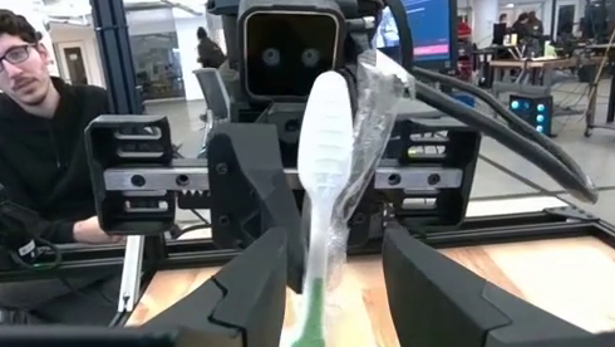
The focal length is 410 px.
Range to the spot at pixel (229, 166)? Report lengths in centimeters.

17.6 centimeters

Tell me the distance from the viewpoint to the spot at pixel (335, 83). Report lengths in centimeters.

12.4 centimeters

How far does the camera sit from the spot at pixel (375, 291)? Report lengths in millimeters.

580 millimeters

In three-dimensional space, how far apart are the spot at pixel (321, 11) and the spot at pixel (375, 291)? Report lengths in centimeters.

47.3 centimeters

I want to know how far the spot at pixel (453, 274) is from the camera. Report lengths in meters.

0.077 meters

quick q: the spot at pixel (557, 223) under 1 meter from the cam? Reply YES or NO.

YES

